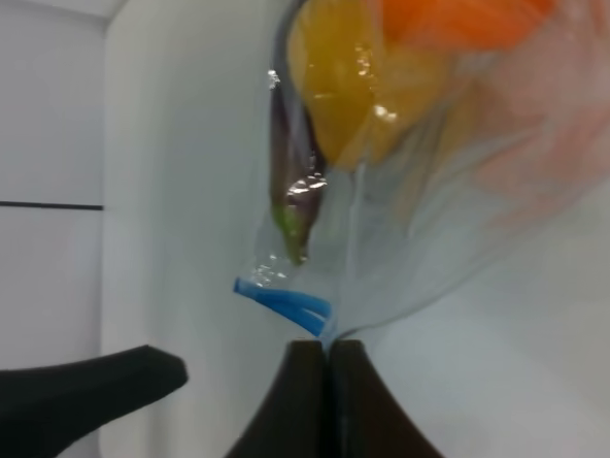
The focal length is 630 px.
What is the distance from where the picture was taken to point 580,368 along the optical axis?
226mm

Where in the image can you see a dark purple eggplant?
(290, 172)

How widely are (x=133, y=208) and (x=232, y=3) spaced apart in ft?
0.92

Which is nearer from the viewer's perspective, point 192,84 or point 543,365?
point 543,365

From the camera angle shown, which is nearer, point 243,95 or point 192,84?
point 243,95

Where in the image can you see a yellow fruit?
(346, 68)

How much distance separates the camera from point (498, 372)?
257 millimetres

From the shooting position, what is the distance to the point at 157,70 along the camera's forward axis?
0.62 meters

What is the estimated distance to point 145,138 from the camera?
2.118ft

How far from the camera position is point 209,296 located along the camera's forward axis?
0.50m

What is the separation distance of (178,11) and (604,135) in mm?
445

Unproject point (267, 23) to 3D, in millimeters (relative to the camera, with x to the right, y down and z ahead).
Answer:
(-26, -140, 428)

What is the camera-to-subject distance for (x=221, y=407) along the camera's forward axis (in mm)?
481

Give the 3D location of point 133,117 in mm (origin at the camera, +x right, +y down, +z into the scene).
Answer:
(-185, -121, 680)

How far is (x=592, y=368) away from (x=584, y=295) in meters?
0.03

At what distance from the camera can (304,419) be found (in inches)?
3.47

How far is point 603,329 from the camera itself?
0.22 meters

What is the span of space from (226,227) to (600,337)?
1.017 ft

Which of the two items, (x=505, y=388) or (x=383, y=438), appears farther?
(x=505, y=388)
